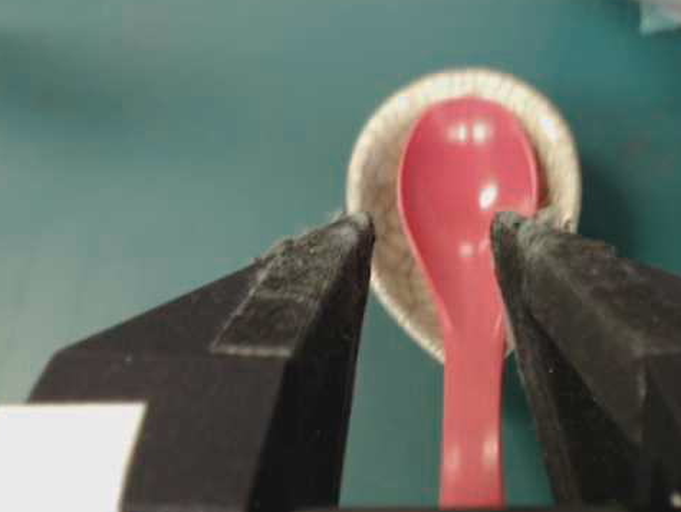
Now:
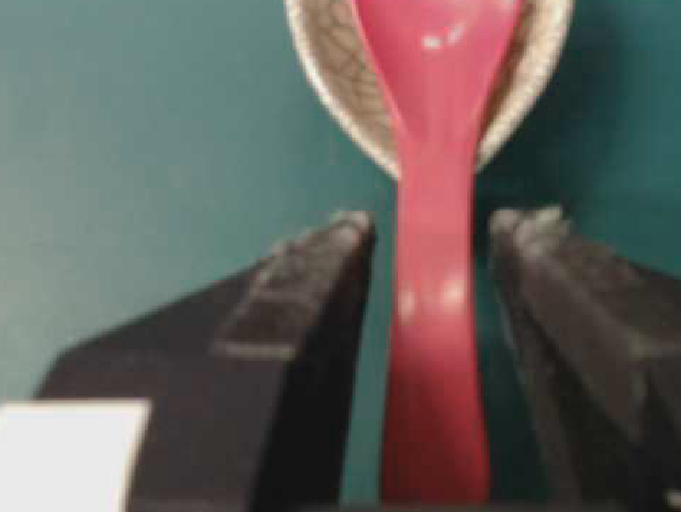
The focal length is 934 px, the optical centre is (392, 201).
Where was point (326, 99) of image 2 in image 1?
[384, 300]
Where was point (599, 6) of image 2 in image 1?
[611, 193]
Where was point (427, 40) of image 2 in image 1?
[462, 247]
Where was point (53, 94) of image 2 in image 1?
[169, 297]
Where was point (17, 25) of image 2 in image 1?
[138, 240]
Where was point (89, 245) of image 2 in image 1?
hidden
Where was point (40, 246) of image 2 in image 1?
hidden
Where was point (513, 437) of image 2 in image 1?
out of view
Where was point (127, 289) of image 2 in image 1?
hidden
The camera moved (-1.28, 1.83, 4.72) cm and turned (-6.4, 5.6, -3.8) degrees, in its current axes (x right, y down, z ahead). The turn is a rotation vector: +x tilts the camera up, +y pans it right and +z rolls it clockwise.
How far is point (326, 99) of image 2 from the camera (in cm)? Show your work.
Same point in image 1: (384, 300)
Lens distortion: small
Without the rotation = (384, 300) rotated by (6.4, -5.6, 3.8) degrees = (290, 192)
Shift in y = 192 - 99 = 93 px
Pixels from centre = 192 - 201 = -9 px
Depth = (focal length · move down - pixels from centre · move ahead) / shift = (934 · 1.83 - (-9) · 4.72) / 93 = (1709.22 - (-42.48)) / 93 = 1751.7 / 93 = 18.8 cm
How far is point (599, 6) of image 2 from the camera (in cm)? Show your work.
Same point in image 1: (611, 193)
Lens distortion: small
Without the rotation = (611, 193) rotated by (6.4, -5.6, 3.8) degrees = (521, 101)
Shift in y = 101 - 6 = 95 px
Pixels from centre = 101 - 201 = -100 px
Depth = (focal length · move down - pixels from centre · move ahead) / shift = (934 · 1.83 - (-100) · 4.72) / 95 = (1709.22 - (-472)) / 95 = 2181.22 / 95 = 23.0 cm
